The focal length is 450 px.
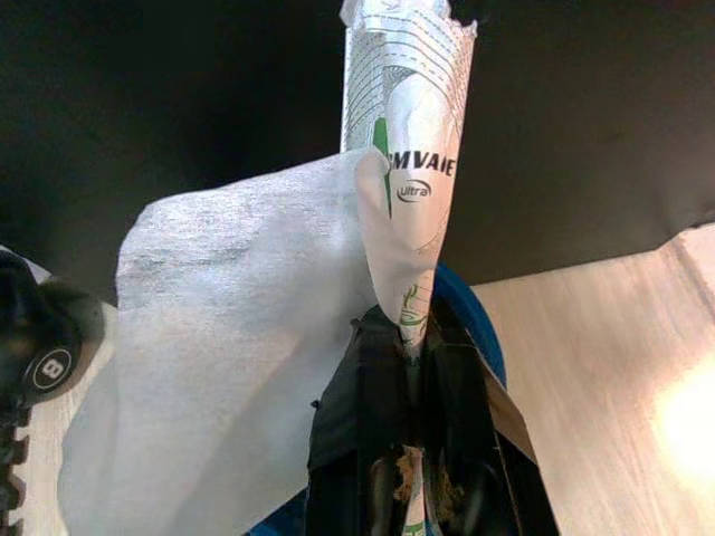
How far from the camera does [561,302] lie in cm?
59.9

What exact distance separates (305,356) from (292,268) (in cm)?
2.1

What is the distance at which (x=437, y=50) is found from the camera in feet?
0.21

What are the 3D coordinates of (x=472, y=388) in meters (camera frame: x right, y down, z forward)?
(0.018, 0.019, 0.070)

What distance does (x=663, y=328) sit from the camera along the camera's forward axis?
22.79 inches

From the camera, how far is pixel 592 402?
0.55 meters

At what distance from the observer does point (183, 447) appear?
0.11 m

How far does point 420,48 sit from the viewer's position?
0.06m

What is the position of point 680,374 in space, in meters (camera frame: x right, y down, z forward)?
(0.396, 0.137, 0.555)

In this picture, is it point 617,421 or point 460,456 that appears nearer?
point 460,456

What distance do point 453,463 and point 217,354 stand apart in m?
0.06

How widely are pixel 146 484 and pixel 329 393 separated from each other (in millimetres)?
67

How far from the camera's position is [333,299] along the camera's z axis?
0.10m

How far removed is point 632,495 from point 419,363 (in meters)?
0.58

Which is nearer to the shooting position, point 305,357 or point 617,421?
point 305,357

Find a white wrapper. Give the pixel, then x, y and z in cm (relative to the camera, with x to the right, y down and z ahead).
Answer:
(410, 168), at (0.8, -1.4, 6.5)

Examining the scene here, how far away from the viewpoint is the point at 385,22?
6.6 cm

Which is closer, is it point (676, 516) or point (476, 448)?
point (476, 448)
